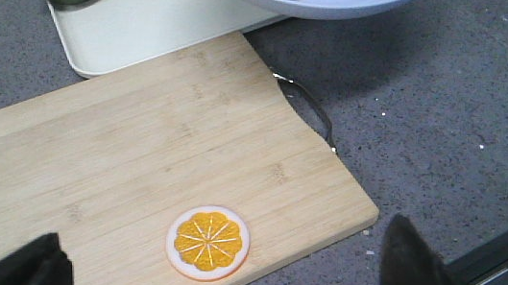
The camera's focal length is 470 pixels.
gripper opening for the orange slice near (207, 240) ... 58 mm
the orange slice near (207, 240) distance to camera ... 327 mm
